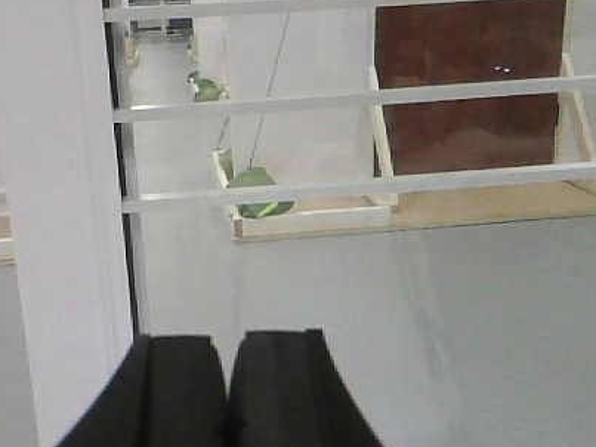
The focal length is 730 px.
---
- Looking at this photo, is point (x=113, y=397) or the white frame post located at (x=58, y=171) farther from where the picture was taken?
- The white frame post located at (x=58, y=171).
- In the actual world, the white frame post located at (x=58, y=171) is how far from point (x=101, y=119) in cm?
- 4.7 cm.
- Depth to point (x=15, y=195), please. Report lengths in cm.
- 47.3 cm.
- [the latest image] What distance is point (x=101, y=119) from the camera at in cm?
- 46.3 cm.
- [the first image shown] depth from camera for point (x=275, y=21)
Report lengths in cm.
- 48.6 cm.
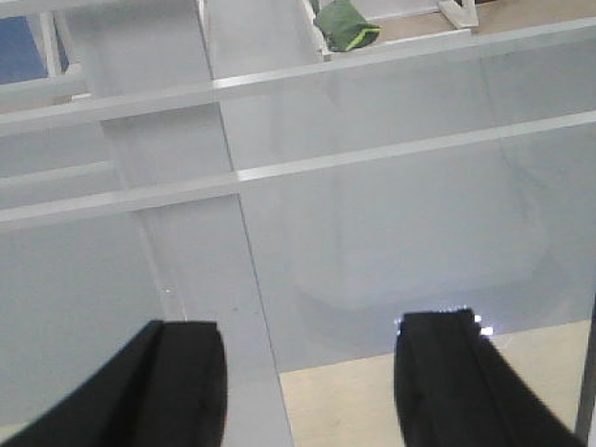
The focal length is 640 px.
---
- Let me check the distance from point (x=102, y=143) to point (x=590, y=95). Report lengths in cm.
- 31.3 cm.
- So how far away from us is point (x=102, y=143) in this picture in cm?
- 42.3 cm.
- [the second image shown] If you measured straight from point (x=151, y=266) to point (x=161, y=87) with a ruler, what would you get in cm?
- 15.7 cm.
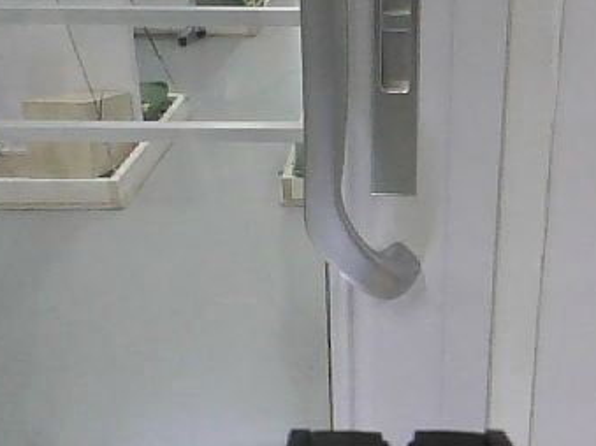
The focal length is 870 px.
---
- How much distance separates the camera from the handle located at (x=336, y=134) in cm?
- 47.0 cm.
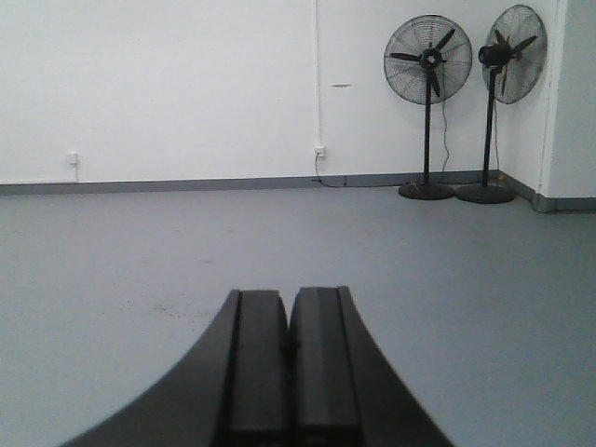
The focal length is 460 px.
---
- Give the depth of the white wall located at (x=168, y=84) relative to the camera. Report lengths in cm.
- 362.5 cm.
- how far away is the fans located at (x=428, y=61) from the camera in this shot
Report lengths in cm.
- 328.0 cm.
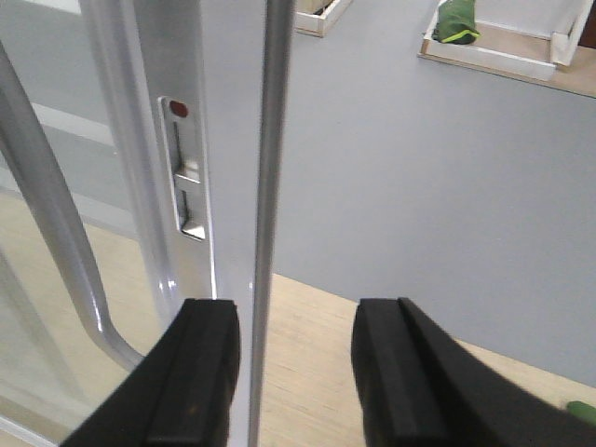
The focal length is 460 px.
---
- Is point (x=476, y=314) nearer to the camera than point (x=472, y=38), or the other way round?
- Point (x=476, y=314).
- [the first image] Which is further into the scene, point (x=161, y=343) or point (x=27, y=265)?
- Point (x=27, y=265).
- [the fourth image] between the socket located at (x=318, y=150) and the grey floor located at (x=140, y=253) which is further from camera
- The socket.
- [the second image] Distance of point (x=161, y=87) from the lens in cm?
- 39.4 cm.
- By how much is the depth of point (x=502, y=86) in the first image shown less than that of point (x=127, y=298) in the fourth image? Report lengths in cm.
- 159.1 cm.
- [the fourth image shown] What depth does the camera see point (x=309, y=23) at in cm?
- 339.6 cm.
